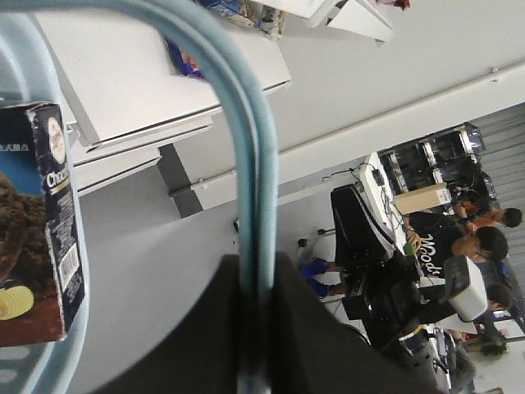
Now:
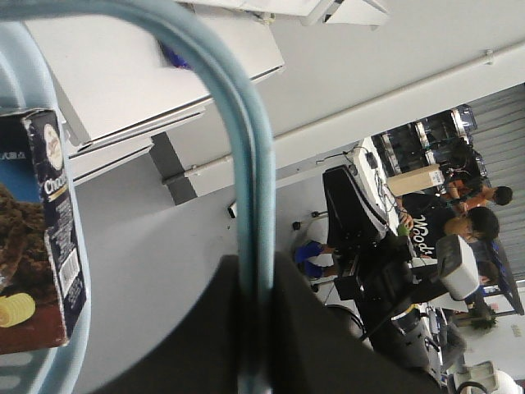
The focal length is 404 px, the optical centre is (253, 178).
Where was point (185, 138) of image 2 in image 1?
[192, 151]
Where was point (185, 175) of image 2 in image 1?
[192, 188]
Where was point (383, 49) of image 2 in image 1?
[389, 66]
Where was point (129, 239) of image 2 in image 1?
[134, 250]
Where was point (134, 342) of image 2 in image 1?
[135, 354]
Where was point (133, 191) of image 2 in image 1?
[139, 203]
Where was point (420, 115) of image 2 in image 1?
[425, 132]
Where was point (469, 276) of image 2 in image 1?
moved
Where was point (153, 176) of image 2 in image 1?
[160, 188]
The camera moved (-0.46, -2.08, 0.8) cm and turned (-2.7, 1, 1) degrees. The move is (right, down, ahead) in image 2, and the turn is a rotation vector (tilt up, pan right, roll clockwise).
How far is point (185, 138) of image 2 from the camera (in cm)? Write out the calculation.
In image 1: (192, 151)
Lens distortion: small
Without the rotation = (192, 151) rotated by (2.7, -1, -1) degrees = (184, 133)
Disparity in y = 133 - 138 = -5 px, too small to triangulate
Depth ≈ 155.6 cm
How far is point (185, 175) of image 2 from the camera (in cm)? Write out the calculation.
In image 1: (192, 188)
Lens distortion: small
Without the rotation = (192, 188) rotated by (2.7, -1, -1) degrees = (185, 170)
Disparity in y = 170 - 175 = -5 px, too small to triangulate
Depth ≈ 158.4 cm
